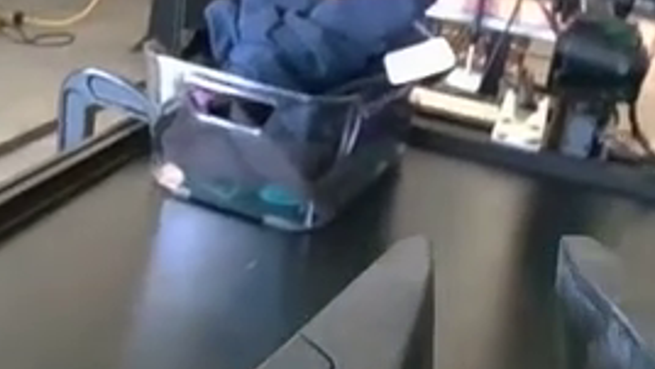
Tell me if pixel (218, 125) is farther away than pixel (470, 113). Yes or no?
No
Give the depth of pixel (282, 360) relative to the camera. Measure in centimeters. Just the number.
7.2
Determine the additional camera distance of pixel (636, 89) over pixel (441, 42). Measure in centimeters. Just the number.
9.8
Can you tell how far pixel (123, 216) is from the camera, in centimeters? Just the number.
58.9
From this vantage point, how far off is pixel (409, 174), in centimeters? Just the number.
70.6
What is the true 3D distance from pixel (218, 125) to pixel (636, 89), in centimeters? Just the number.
40.0
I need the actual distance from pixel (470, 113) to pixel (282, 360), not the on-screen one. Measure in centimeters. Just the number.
78.8
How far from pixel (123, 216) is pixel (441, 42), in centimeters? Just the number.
27.2
